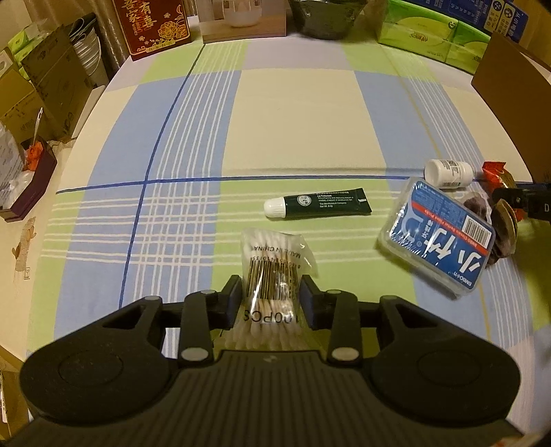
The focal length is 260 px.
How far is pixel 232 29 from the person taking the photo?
0.314 meters

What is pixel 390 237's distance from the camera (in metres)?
0.156

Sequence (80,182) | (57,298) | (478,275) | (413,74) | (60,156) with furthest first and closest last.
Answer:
(60,156) → (413,74) → (80,182) → (57,298) → (478,275)

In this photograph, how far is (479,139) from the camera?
235 millimetres

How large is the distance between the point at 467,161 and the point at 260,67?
27.6 cm

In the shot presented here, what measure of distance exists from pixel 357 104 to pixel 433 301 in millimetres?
213

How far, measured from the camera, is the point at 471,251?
13.8cm

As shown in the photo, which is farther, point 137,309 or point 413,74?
point 413,74

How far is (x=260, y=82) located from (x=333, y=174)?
0.501ft

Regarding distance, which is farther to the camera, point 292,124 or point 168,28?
point 168,28

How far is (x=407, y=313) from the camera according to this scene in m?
0.078

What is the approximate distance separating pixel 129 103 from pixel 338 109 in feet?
0.841

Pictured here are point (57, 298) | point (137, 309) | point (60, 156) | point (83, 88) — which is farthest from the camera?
point (83, 88)

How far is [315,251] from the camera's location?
0.599ft

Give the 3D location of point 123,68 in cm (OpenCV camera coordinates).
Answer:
(-24.3, -24.8, 31.8)

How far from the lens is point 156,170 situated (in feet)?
0.722

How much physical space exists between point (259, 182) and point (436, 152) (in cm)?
18.8

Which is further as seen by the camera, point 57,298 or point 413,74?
point 413,74

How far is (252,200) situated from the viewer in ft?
0.667

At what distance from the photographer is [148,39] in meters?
0.299

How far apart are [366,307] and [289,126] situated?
0.193 m

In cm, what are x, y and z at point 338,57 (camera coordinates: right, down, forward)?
(9.6, -22.9, 30.2)

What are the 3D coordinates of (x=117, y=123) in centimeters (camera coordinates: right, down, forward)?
(-18.5, -11.6, 25.5)
